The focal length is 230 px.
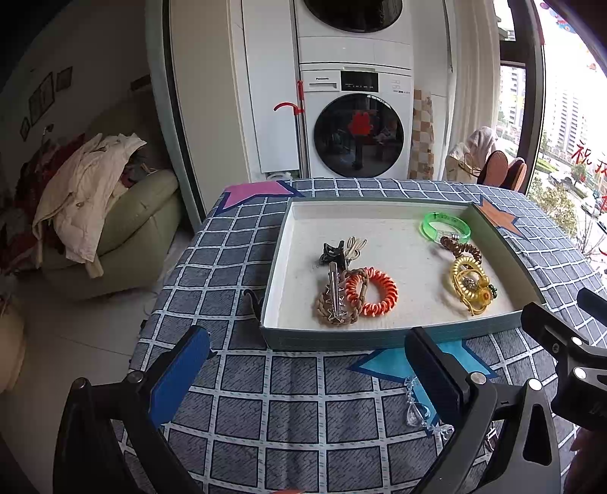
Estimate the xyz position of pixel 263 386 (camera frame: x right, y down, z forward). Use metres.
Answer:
(-0.034, 0.100, 0.165)

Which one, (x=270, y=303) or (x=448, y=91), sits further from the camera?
(x=448, y=91)

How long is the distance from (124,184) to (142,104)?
0.535m

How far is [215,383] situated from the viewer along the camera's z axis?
16.8 cm

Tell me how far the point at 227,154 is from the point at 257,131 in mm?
329

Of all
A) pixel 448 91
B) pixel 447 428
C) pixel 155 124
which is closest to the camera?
pixel 447 428

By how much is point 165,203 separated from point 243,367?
0.948 meters

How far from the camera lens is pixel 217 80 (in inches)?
26.46

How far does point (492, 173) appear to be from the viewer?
0.660 metres

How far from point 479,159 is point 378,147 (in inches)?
21.88

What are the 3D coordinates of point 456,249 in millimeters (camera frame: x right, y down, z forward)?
(178, -13, 237)

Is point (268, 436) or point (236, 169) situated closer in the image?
point (268, 436)

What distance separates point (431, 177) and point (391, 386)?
4.855 feet

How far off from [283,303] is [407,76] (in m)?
1.307

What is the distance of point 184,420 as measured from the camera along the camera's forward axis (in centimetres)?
14.0

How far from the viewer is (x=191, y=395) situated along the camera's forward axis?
0.159 metres

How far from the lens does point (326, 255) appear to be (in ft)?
0.823

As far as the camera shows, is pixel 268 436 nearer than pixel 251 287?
Yes

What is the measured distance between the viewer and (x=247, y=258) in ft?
0.943

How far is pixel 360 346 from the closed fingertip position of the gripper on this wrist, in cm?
7.2

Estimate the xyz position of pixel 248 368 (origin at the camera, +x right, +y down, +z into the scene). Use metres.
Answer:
(-0.048, 0.091, 0.178)

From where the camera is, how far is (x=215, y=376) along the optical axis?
6.83 inches

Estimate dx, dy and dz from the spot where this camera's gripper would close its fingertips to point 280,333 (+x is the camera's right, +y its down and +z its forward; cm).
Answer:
(-1.9, 2.0, 3.8)

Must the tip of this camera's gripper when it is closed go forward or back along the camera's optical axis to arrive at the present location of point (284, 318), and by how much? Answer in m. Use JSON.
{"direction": "forward", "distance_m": 0.083}

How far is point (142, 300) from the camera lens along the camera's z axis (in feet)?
3.128

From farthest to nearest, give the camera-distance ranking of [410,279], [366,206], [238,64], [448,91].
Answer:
[448,91] > [238,64] > [366,206] > [410,279]

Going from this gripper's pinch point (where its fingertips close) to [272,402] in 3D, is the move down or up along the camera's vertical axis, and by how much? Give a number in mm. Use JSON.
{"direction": "down", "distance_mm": 74}
